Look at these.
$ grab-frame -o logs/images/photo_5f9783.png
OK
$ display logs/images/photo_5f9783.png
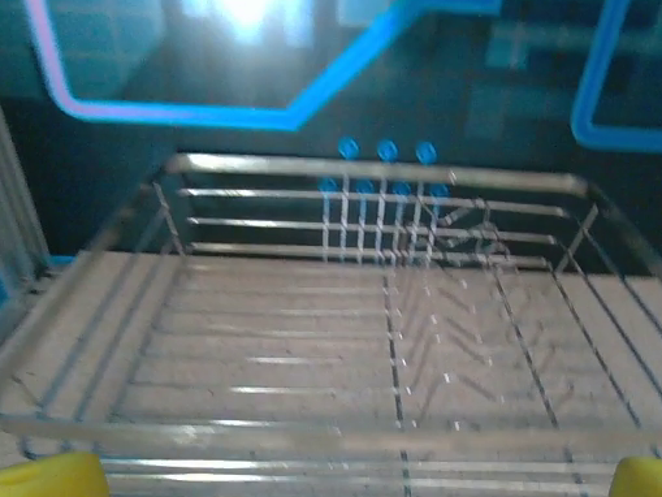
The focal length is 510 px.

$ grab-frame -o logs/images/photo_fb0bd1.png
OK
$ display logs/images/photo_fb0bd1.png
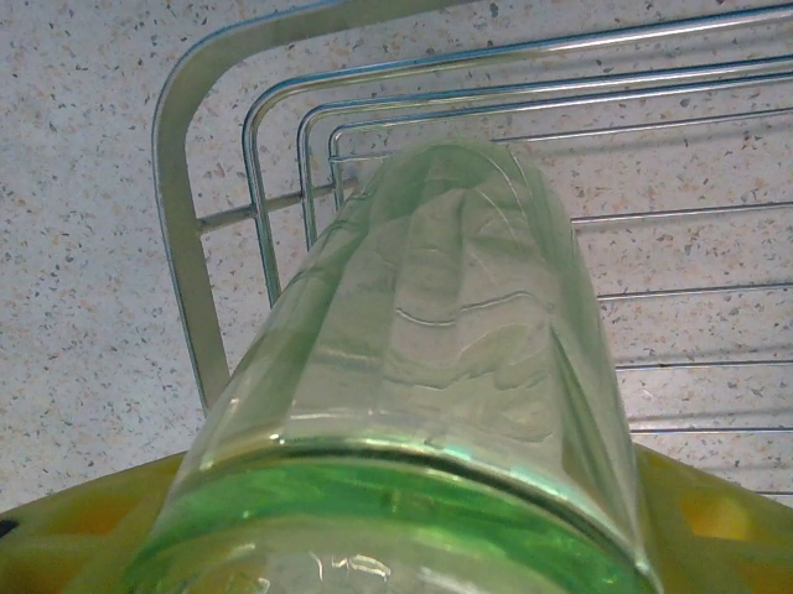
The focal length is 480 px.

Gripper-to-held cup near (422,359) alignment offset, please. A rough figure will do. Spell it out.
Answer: zero centimetres to the right, then three centimetres up
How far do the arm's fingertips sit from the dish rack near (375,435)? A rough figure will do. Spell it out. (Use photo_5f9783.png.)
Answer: fifteen centimetres
